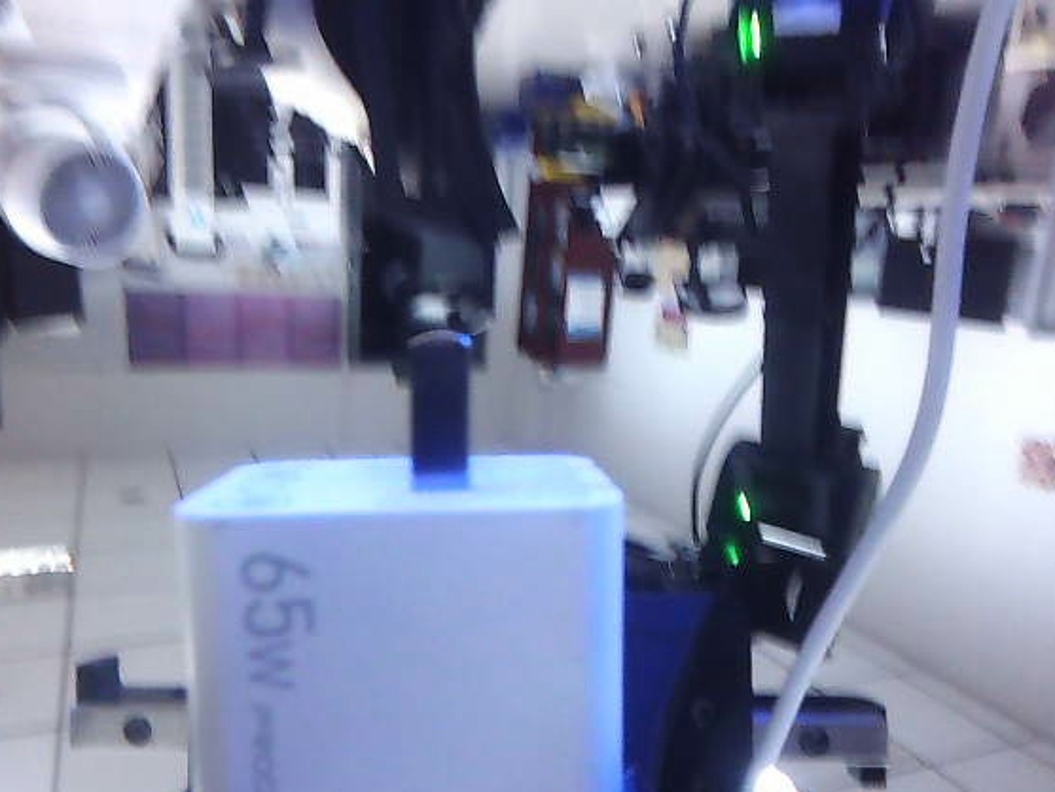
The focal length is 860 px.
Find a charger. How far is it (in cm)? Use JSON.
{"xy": [400, 683], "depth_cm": 7.8}
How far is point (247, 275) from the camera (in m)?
5.68
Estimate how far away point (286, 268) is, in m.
5.72
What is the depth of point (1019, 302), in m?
3.48
